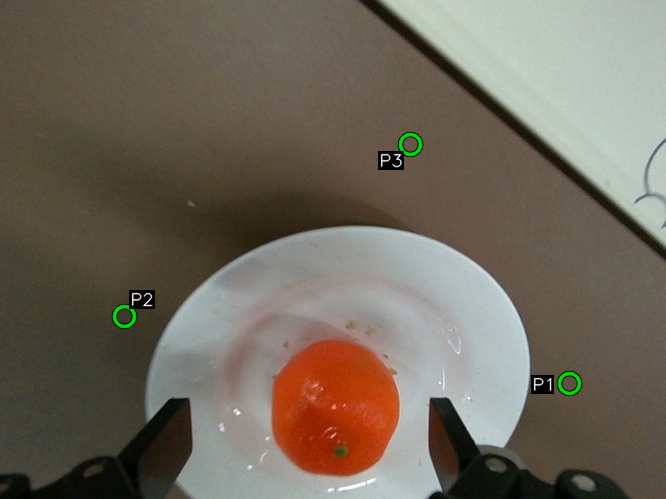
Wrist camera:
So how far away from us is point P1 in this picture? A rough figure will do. About 299 millimeters.
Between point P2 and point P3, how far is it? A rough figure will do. Around 193 millimeters, point to point.
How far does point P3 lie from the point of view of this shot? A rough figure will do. Estimated at 221 millimeters.
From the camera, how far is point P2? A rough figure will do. Point P2 sits about 236 millimeters away.
